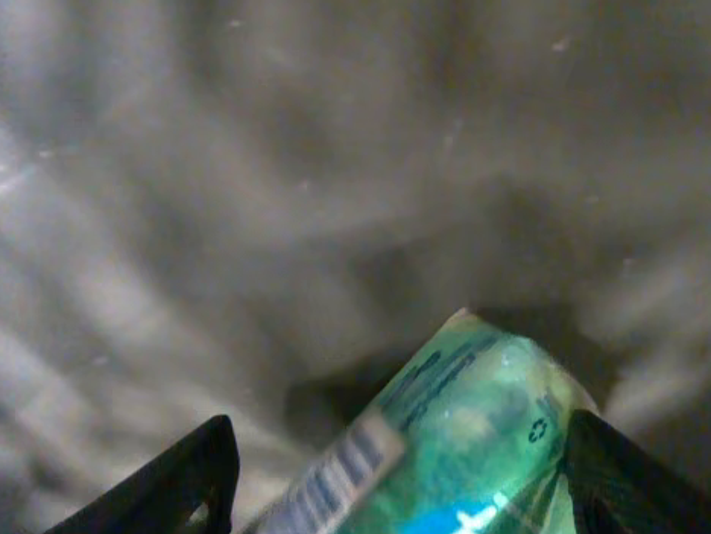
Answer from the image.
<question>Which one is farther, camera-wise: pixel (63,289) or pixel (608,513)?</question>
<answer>Pixel (63,289), by depth.</answer>
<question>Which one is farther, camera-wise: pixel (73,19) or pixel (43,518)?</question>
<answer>Pixel (43,518), by depth.</answer>
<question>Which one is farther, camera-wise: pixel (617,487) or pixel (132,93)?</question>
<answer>Pixel (132,93), by depth.</answer>
